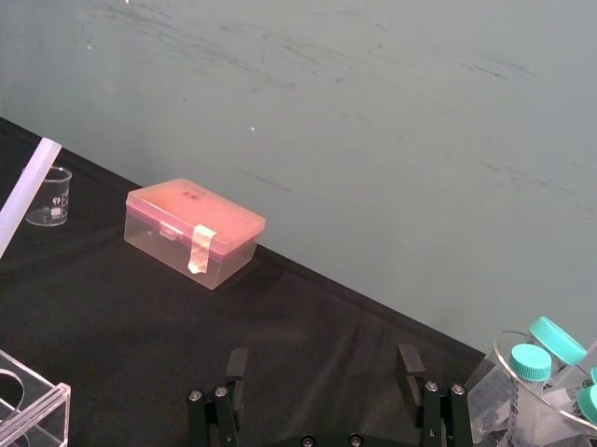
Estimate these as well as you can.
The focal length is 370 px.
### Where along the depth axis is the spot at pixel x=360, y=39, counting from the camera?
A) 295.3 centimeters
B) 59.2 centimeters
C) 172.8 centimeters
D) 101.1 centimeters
B

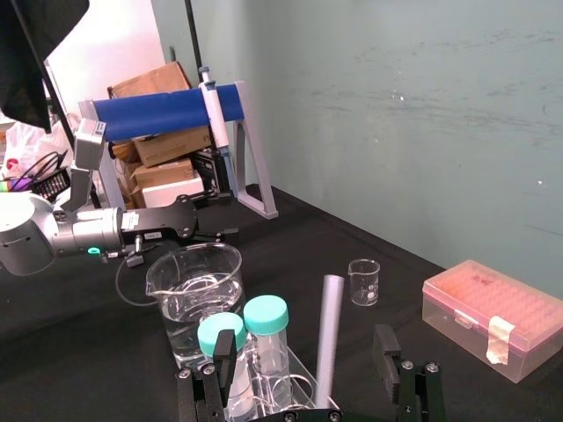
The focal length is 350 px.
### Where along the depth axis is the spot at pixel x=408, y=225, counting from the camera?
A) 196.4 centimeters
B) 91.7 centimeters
B

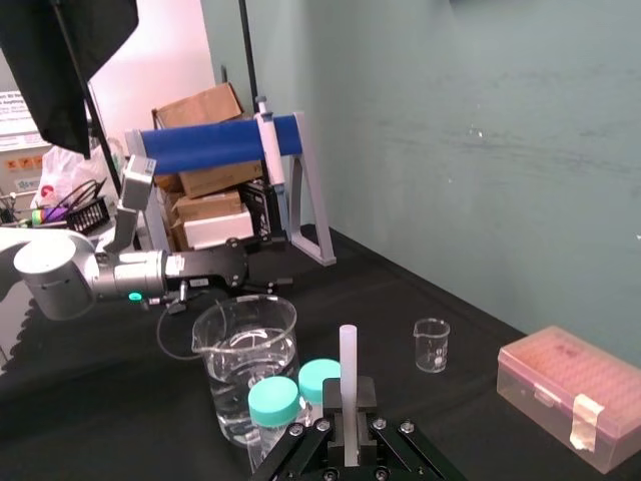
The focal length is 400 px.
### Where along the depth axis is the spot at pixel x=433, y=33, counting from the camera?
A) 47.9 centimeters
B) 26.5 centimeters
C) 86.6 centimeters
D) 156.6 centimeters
C

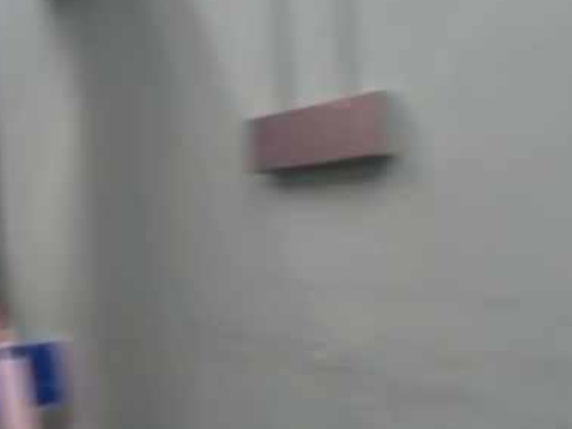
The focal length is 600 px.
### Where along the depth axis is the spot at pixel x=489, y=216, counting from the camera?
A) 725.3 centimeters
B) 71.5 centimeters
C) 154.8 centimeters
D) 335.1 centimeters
B

